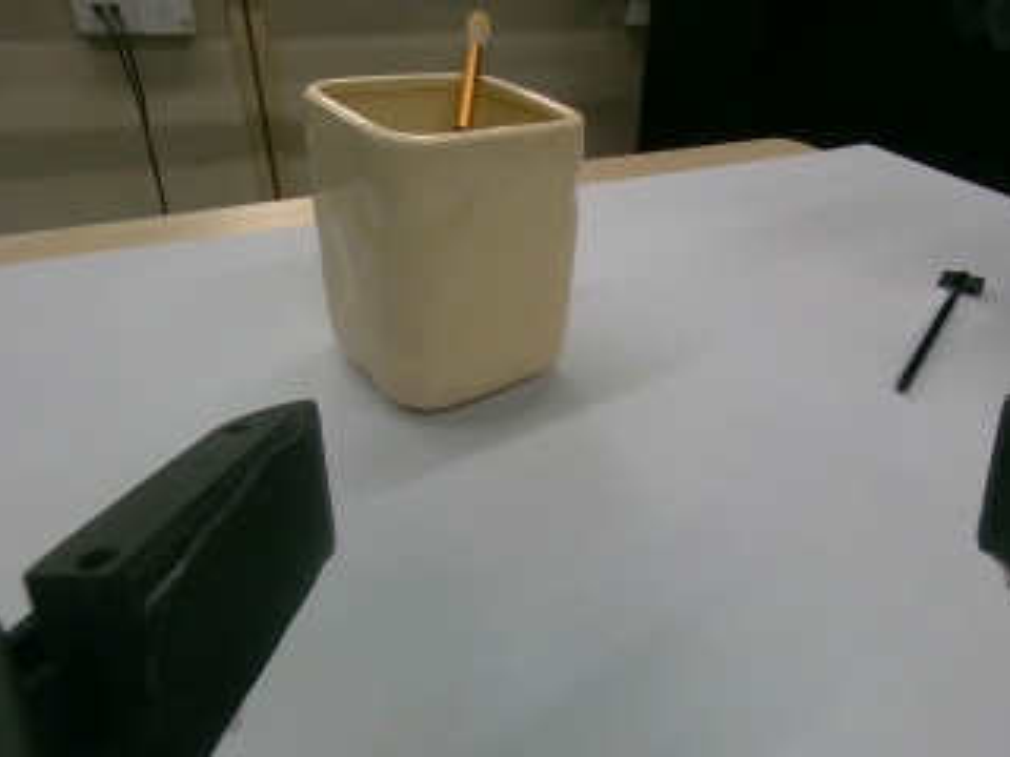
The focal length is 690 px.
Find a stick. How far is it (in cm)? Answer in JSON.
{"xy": [471, 74], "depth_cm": 27.8}
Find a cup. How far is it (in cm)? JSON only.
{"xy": [446, 238], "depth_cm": 22.8}
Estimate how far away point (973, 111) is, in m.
1.083
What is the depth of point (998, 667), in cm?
20.3
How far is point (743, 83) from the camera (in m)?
1.489
